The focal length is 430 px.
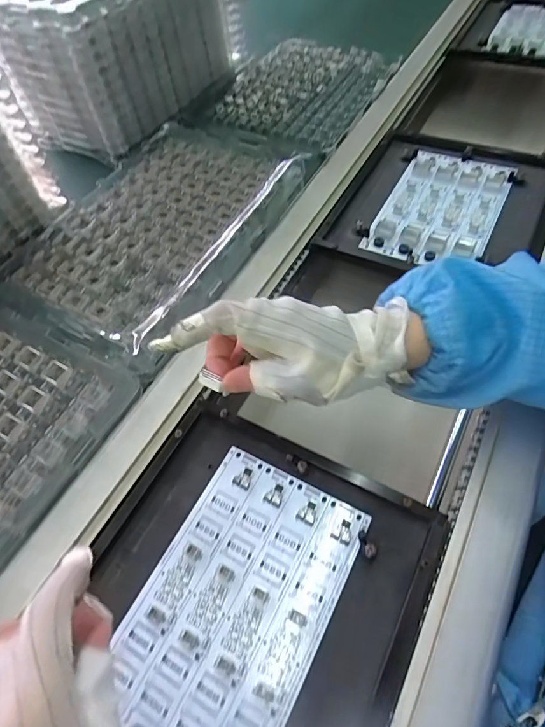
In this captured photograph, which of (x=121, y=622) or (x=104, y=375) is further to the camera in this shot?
(x=104, y=375)

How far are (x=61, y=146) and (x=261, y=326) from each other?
0.556 m

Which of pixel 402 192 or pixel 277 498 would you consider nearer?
pixel 277 498

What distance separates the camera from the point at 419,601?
0.309 m

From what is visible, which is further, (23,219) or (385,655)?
(23,219)

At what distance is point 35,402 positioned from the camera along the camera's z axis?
38.2 centimetres

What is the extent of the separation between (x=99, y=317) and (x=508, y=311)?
0.358 m

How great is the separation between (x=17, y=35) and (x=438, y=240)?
1.814 feet

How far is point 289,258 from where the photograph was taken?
19.34 inches

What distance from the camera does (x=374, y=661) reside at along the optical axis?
11.56 inches

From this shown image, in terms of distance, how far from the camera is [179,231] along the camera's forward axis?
1.593 feet

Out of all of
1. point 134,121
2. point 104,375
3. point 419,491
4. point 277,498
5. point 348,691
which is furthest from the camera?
point 134,121

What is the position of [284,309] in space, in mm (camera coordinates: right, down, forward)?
(8, -35, 277)

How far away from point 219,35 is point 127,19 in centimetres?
18.5

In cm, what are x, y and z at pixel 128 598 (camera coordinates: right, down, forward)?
(-10.7, 17.5, 31.8)

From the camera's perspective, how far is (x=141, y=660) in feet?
0.969

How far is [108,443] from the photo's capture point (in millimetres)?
384

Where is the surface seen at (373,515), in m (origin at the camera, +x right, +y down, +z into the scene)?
(0.078, 0.118, 0.331)

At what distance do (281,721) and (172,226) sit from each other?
1.507ft

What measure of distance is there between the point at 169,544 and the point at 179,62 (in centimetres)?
65.9

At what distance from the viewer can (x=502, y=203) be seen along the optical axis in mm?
512

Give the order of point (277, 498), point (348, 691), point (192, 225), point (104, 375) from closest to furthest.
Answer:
point (348, 691) < point (277, 498) < point (104, 375) < point (192, 225)

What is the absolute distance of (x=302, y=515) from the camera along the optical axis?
33.7cm
